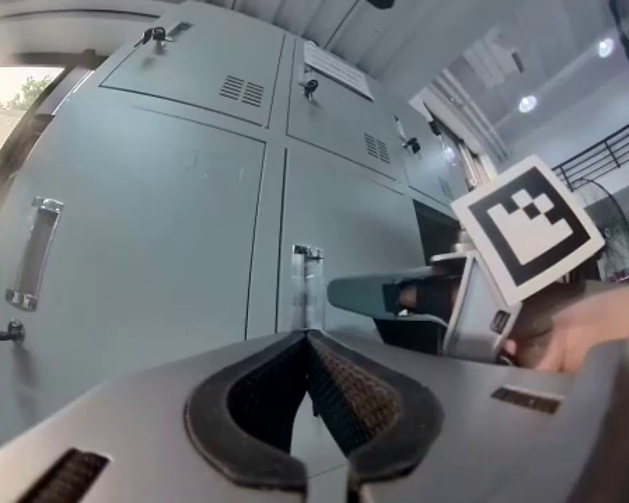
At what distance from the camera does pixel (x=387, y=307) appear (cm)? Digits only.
13.8
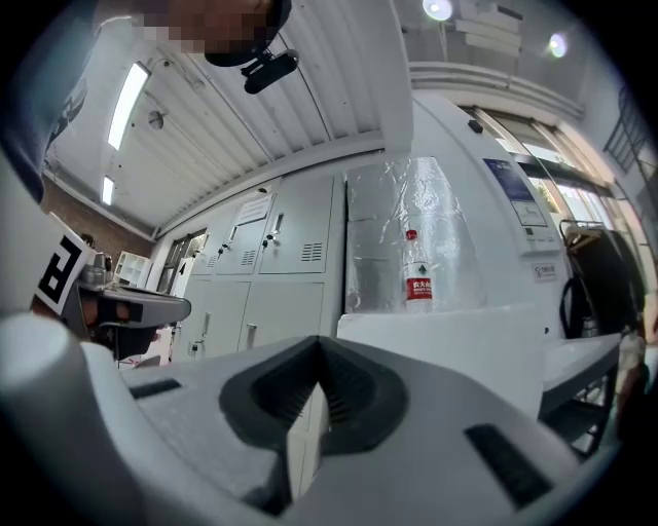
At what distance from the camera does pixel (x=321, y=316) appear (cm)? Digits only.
39.8
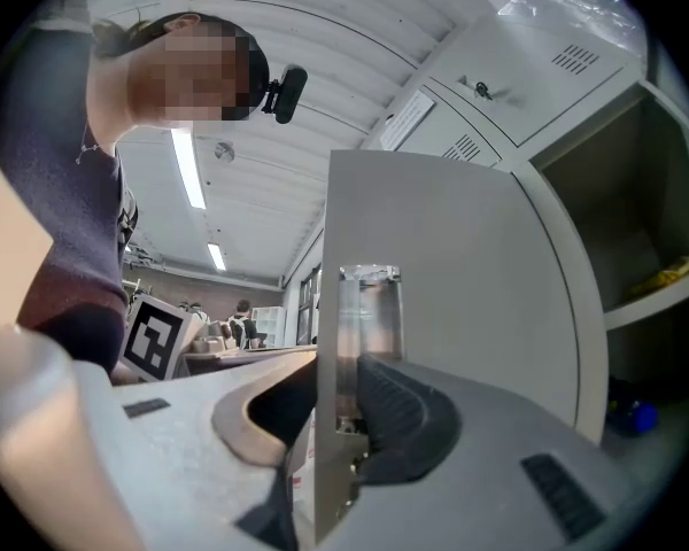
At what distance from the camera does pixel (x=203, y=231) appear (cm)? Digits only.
259.5
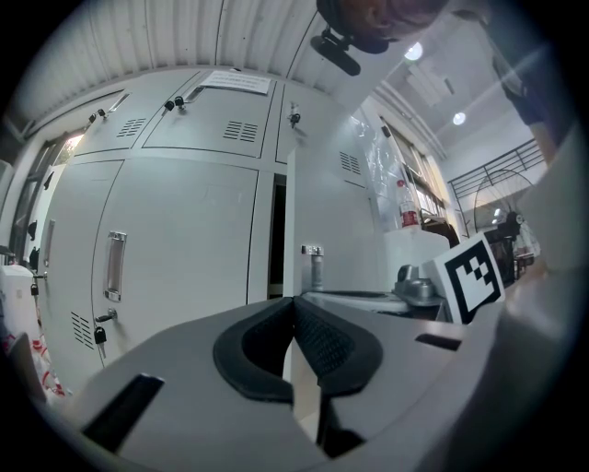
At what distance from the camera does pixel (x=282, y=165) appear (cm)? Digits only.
26.6
